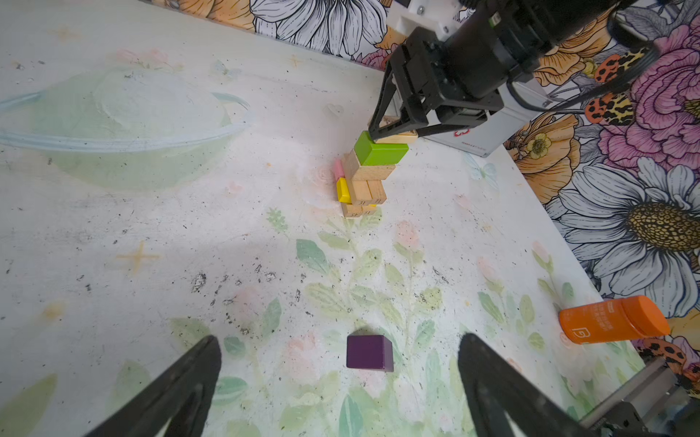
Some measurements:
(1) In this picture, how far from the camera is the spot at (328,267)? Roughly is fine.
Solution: 12 inches
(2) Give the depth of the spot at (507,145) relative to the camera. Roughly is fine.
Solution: 30 inches
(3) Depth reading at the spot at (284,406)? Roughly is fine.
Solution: 9 inches
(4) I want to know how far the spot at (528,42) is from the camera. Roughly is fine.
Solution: 7 inches
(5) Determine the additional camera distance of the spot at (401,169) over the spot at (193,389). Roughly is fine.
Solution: 15 inches
